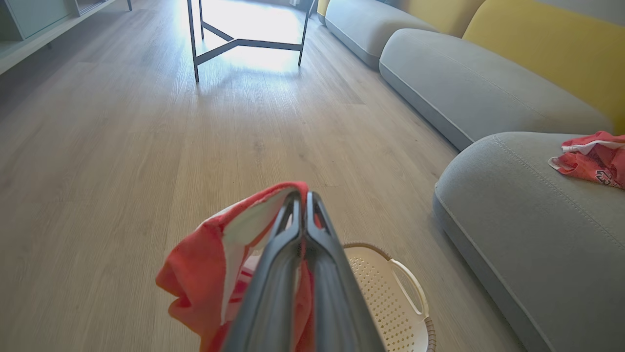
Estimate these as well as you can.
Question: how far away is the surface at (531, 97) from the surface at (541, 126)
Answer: 0.141 m

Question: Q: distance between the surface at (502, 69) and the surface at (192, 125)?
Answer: 1.358 m

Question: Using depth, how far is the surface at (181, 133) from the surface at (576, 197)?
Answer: 1.096 m

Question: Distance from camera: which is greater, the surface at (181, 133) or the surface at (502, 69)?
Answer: The surface at (502, 69)

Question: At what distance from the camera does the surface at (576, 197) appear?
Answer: 0.429 m

